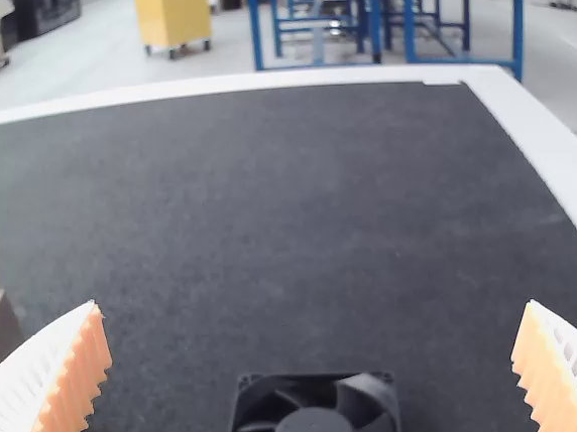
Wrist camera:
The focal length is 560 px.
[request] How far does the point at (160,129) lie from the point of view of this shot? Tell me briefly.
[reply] 826 millimeters from the camera.
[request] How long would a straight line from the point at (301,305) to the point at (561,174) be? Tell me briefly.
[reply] 373 millimeters
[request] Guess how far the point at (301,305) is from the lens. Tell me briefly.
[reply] Close to 422 millimeters.
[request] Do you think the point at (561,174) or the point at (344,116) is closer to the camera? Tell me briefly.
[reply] The point at (561,174) is closer.
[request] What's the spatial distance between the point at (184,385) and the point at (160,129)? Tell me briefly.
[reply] roughly 548 millimeters
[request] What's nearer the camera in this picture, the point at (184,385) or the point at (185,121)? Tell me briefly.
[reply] The point at (184,385) is nearer.
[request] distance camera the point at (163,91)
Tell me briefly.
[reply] Around 1032 millimeters.
